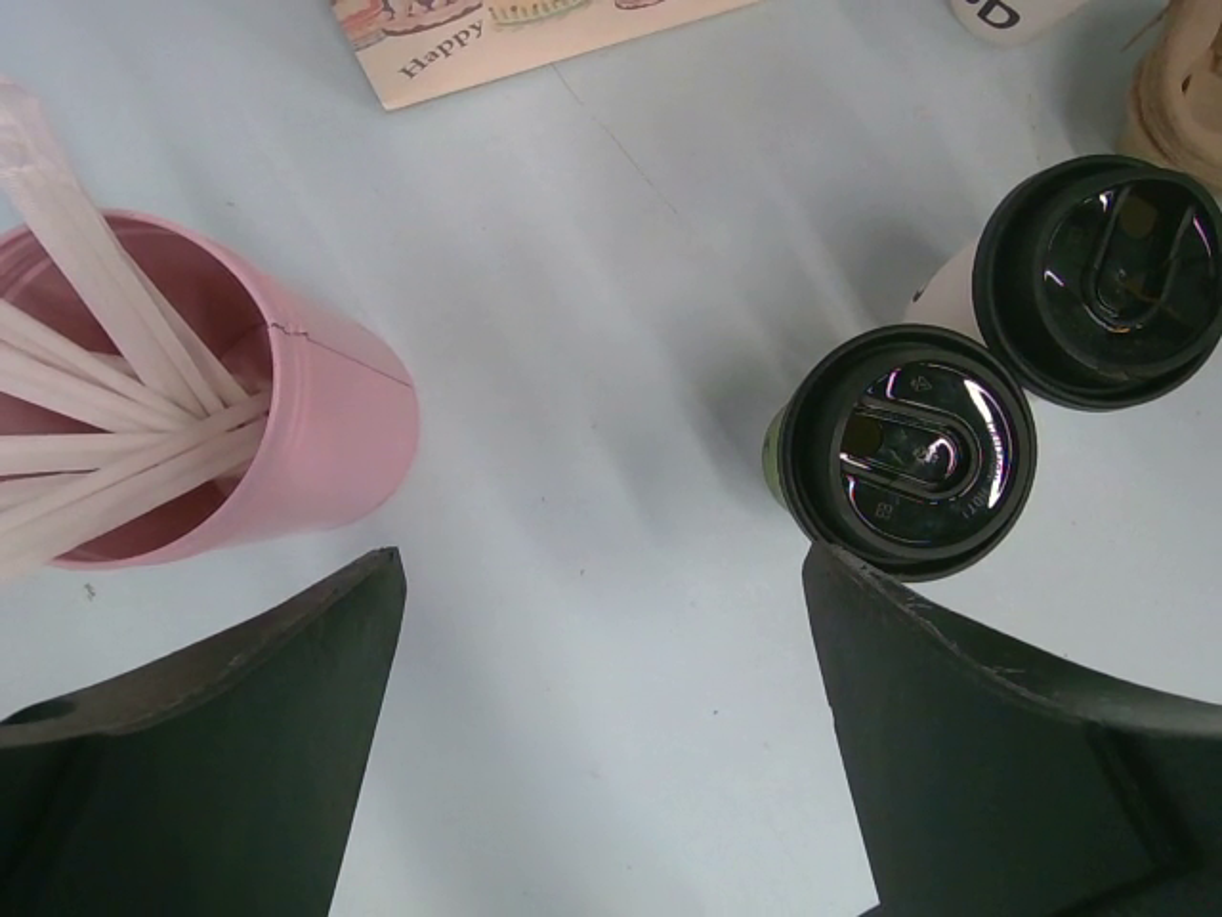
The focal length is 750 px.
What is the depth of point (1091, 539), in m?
0.366
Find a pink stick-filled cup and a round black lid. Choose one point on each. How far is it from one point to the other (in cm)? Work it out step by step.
Pink stick-filled cup: at (337, 449), depth ≈ 26.6 cm
Round black lid: at (909, 428), depth ≈ 25.1 cm
Difference across the image ≈ 19.9 cm
Depth difference = 26.6 - 25.1 = 1.5 cm
Distance = √(difference across the image² + depth difference²) = √(19.9² + 1.5²) = 20.0 cm
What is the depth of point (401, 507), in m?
0.364
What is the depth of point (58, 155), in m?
0.180
